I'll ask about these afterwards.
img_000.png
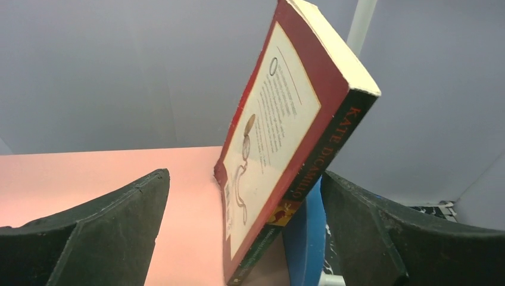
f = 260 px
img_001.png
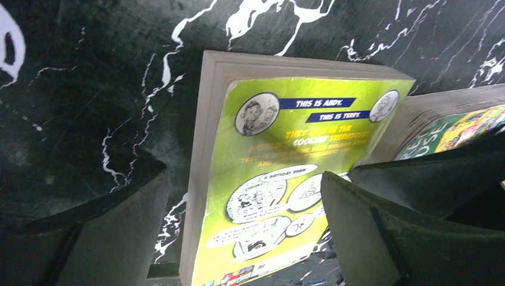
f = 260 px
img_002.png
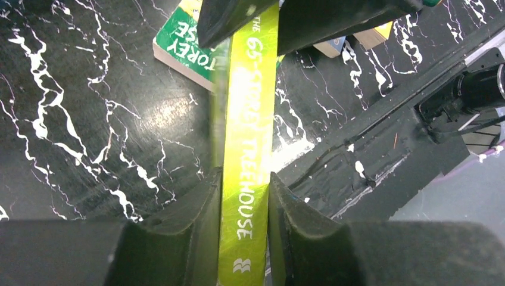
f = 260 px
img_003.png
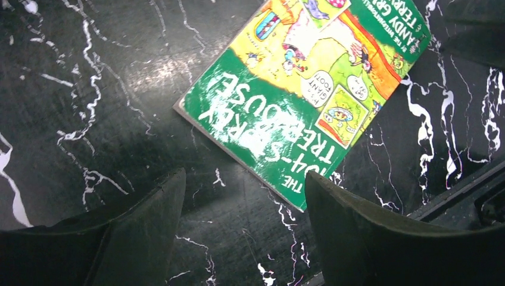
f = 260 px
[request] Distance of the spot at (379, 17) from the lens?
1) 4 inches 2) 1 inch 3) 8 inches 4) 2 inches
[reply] 3) 8 inches
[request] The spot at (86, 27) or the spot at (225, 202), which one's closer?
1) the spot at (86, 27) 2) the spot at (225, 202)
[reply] 1) the spot at (86, 27)
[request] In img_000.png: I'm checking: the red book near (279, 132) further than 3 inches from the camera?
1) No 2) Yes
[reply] 2) Yes
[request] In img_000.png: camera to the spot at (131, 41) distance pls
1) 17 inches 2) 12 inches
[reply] 1) 17 inches
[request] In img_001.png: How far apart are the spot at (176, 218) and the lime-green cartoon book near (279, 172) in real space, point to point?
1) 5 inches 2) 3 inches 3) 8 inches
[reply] 2) 3 inches
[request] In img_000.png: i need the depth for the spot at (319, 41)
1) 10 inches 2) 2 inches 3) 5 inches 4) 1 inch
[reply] 3) 5 inches
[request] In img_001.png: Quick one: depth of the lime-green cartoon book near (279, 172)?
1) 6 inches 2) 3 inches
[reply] 1) 6 inches
